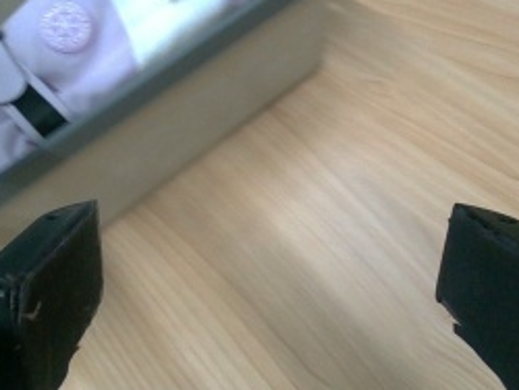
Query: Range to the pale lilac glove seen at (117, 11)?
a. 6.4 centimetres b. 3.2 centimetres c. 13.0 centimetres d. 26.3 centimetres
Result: d
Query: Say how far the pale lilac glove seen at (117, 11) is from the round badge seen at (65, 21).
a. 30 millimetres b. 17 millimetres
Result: a
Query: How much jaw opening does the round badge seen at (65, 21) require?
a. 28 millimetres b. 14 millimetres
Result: a
